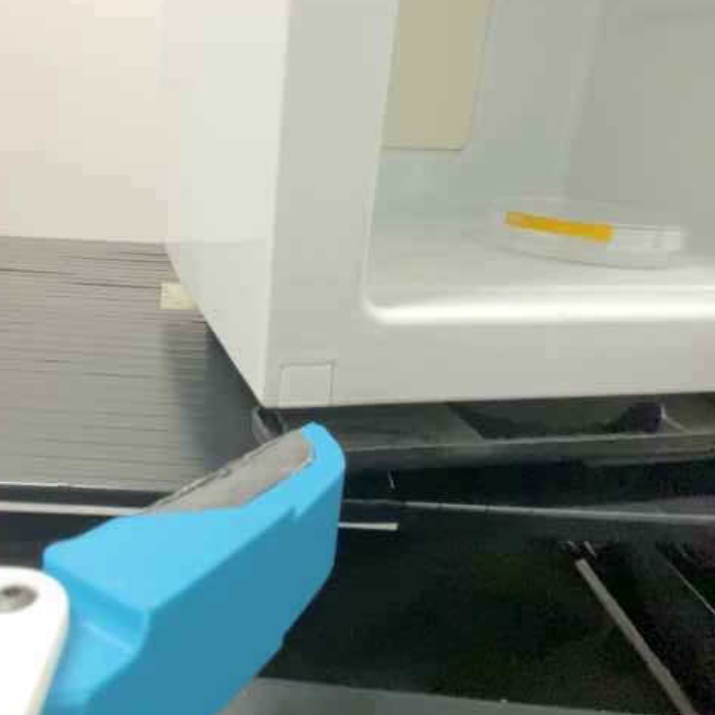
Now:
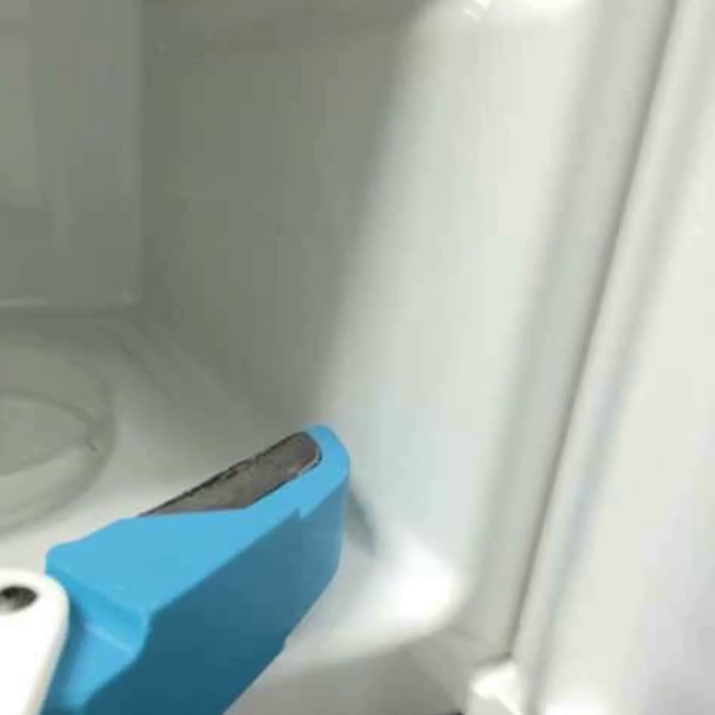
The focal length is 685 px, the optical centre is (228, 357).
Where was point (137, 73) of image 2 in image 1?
[595, 32]
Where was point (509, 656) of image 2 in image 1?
out of view
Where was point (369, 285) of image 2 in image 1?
out of view
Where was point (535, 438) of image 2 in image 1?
out of view
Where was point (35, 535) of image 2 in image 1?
[674, 271]
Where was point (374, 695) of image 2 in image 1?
out of view
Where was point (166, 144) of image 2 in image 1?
[627, 78]
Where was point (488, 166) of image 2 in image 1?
out of view
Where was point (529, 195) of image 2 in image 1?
out of view
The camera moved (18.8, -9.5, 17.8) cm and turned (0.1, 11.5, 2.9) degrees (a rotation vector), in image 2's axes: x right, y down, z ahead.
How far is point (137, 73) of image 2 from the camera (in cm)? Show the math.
Match in image 1: (595, 32)
Lens distortion: small
Without the rotation = (595, 32) rotated by (-0.1, -11.5, -2.9) degrees = (418, 45)
Disparity in x = 418 - 137 = 281 px
Pixels from centre = 418 - 228 = 190 px
Depth = (focal length * move right - pixels from centre * move ahead) / disparity = (685 * 18.8 - 190 * 17.8) / 281 = (12878 - 3382) / 281 = 9496 / 281 = 33.8 cm
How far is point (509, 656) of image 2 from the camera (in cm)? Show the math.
Match in image 1: out of view, so can't triangulate
Depth by eye ~ 16.9 cm
